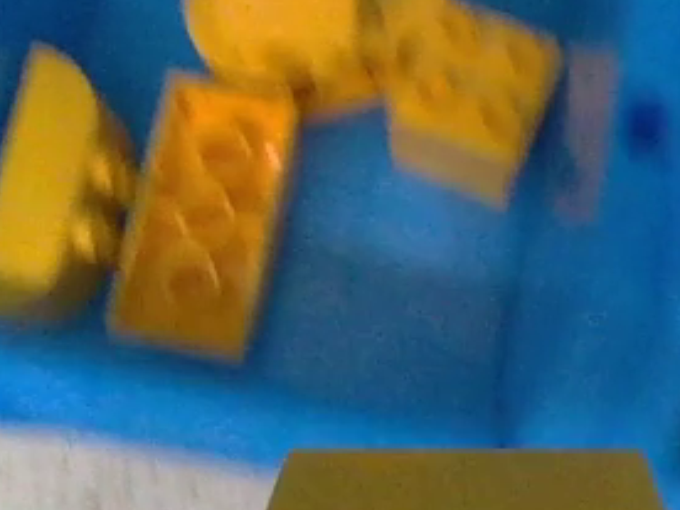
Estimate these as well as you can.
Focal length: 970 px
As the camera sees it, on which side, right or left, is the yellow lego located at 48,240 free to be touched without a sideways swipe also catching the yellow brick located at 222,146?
left
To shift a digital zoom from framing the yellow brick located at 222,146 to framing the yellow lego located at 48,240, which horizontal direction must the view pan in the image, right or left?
left
